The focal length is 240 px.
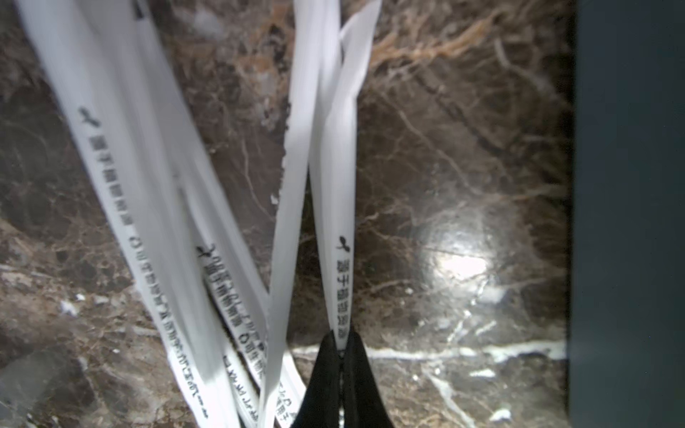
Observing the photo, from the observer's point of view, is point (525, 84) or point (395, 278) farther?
point (395, 278)

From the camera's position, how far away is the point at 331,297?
80 millimetres

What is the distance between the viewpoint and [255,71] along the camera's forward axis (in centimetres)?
6.8

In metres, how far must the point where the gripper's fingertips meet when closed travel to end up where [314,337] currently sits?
0.009

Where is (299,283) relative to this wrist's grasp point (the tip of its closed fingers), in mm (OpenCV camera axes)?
(-14, -24, -5)

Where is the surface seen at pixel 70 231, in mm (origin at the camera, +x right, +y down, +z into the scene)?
(-108, 9, 97)

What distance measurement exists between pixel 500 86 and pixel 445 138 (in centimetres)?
1.8

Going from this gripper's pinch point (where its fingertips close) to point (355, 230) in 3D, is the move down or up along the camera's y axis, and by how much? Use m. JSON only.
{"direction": "up", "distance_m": 0.043}

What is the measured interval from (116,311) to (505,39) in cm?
17.2

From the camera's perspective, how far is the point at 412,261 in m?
0.083

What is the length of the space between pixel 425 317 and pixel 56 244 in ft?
0.502

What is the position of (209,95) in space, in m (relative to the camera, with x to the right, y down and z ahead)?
(-0.038, -0.031, 0.071)

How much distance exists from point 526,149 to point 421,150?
0.029 meters

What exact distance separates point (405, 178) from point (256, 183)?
4.8 cm

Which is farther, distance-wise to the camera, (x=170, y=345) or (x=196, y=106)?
(x=170, y=345)

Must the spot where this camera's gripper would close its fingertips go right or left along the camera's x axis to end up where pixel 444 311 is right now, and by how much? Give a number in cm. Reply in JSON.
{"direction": "right", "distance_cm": 3.9}

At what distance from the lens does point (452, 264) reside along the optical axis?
0.082 metres

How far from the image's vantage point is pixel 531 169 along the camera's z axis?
0.070 meters

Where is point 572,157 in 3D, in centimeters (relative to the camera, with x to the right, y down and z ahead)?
(6.7, -1.3, 6.8)

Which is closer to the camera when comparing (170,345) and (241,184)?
(241,184)

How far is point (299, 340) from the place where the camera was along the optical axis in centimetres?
9.9

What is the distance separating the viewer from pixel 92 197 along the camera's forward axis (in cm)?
9.1

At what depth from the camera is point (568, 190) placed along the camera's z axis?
7.1cm

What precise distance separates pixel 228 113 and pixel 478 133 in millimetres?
74

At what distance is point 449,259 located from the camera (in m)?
0.082
